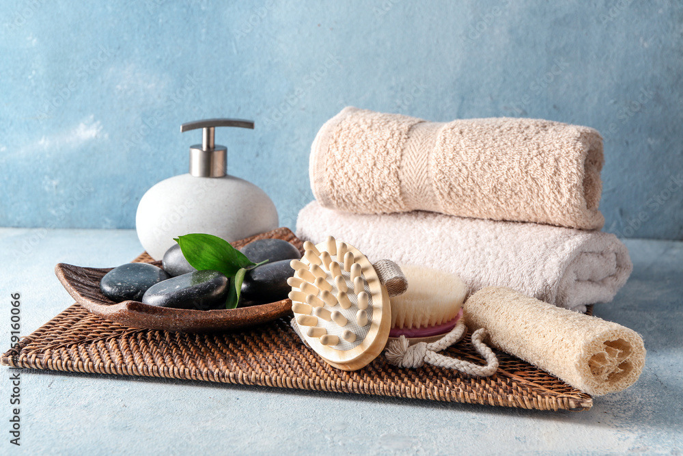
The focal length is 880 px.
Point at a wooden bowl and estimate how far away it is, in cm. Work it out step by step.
Location: (169, 316)
Edges: (73, 297), (290, 301)
Span in the image = √((290 - 73)² + (301 - 297)²) = 217 px
Physical span ≈ 17.1 cm
Depth = focal length × physical span / span in the image = 880 × 17.1 / 217 = 69.3 cm
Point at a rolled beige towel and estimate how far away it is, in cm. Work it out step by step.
Location: (485, 250)
Edges: (299, 220), (627, 275)
Span in the image = √((627 - 299)² + (275 - 220)²) = 333 px
Physical span ≈ 30.9 cm
Depth = focal length × physical span / span in the image = 880 × 30.9 / 333 = 81.7 cm
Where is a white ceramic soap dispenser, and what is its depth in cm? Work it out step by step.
Location: (203, 198)
Edges: (138, 235), (242, 179)
Span in the image = √((242 - 138)² + (235 - 179)²) = 118 px
Physical span ≈ 12.4 cm
Depth = focal length × physical span / span in the image = 880 × 12.4 / 118 = 92.5 cm
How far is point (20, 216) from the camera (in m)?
1.16
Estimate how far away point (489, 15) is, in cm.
106.8
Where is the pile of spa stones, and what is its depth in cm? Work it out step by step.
Location: (203, 282)
Edges: (100, 288), (294, 271)
Span in the image = √((294 - 100)² + (288 - 271)²) = 195 px
Physical span ≈ 16.2 cm
Depth = focal length × physical span / span in the image = 880 × 16.2 / 195 = 73.1 cm
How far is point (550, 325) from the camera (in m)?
0.65
